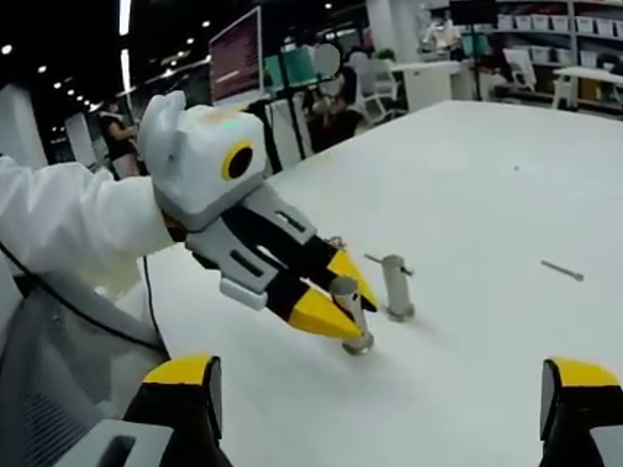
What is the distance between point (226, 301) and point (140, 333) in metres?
0.122

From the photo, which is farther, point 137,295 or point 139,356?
point 137,295

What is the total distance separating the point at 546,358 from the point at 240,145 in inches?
10.85

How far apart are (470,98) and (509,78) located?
1.005 meters

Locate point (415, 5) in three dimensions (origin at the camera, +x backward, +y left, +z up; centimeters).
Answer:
(-456.5, -179.2, 444.4)

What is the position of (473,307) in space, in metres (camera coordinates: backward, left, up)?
(-0.255, -0.149, -0.071)

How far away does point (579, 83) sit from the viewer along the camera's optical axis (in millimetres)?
2887

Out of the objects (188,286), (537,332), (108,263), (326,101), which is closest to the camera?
(537,332)

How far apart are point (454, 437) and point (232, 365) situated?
0.689ft

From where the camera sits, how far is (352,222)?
17.75 inches

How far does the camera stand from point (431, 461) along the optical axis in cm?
15.5

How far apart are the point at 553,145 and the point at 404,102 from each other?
11.339ft

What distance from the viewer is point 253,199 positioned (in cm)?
23.1

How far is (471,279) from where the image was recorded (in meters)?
0.285

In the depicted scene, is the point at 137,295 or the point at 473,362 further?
the point at 137,295

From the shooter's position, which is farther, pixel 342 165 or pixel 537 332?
pixel 342 165

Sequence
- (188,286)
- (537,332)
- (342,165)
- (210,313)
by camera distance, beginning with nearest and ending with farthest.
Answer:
(537,332)
(210,313)
(188,286)
(342,165)

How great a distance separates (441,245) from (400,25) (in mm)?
6353

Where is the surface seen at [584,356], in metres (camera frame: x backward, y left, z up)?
(-0.164, -0.215, -0.105)

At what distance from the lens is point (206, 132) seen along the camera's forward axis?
6.64 inches

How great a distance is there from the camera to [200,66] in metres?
4.641

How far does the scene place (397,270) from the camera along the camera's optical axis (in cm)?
24.3

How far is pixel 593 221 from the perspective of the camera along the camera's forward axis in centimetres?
28.4
